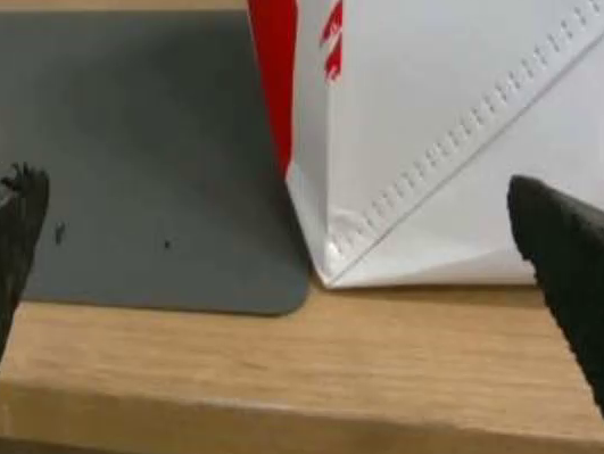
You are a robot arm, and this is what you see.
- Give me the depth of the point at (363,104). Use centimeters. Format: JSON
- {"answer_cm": 23.6}
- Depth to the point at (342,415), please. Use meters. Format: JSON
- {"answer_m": 0.230}
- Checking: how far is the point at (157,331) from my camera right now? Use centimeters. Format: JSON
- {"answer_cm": 24.5}
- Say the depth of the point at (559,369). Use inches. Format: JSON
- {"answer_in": 9.9}
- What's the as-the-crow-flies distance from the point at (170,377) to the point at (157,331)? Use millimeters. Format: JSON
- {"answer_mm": 20}
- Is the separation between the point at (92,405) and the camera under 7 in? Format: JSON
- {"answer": false}
